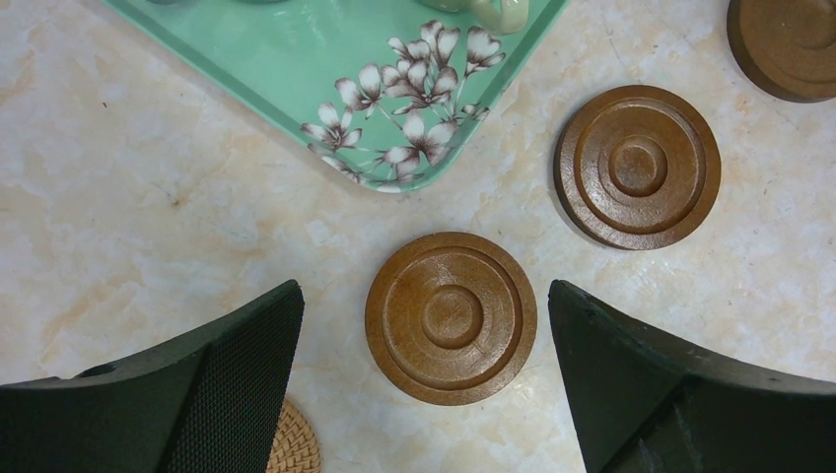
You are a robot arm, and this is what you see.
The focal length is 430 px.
Checking alignment with the bare brown coaster near (x=782, y=32): does the arm go left or right?
Answer: right
How far apart are the jaw tips and the green floral tray near (x=376, y=76) in centimetres?
Answer: 18.4 cm
How far past the fingertips, in the pointing direction, is the bare brown coaster near (x=782, y=32) in centimetres?
Answer: 21.1 cm
